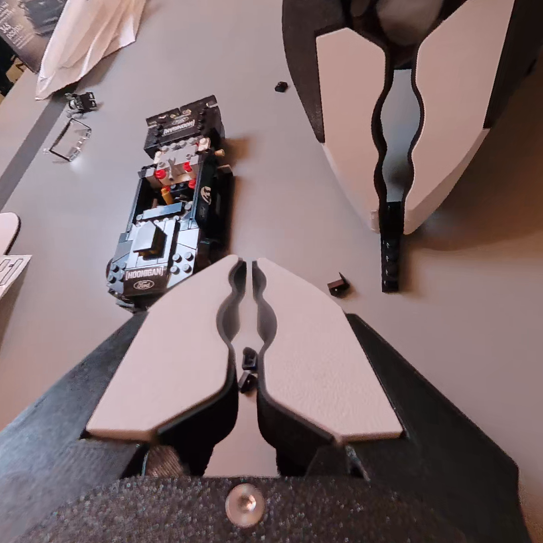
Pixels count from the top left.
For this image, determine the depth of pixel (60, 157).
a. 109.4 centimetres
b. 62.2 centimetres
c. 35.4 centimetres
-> c.
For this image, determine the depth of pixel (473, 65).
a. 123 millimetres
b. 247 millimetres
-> a.
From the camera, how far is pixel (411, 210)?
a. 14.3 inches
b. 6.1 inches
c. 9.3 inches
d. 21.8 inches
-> b.
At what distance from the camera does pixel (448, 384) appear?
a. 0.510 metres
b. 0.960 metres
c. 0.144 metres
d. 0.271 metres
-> c.
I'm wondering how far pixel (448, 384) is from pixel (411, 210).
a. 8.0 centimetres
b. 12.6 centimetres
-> a.
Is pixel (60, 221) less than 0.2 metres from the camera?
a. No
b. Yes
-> a.
